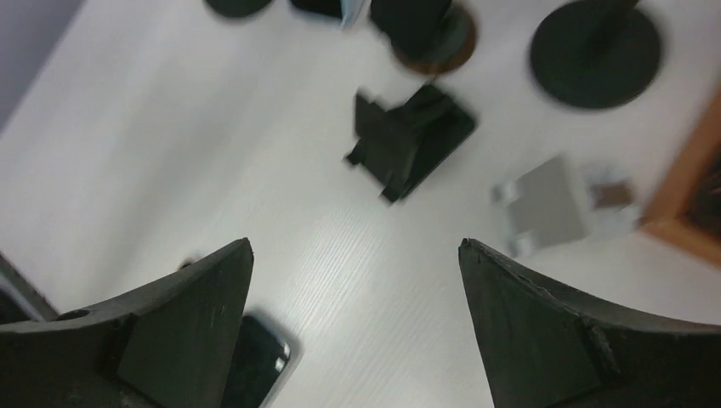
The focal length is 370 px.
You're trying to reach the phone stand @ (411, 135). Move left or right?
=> right
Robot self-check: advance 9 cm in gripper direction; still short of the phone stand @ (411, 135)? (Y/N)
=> Y
